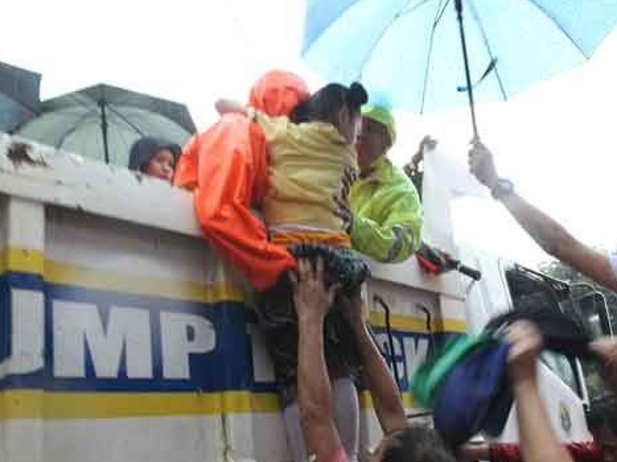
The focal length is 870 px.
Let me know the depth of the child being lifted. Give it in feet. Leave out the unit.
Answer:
8.2
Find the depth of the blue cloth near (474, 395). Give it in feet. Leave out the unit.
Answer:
6.1
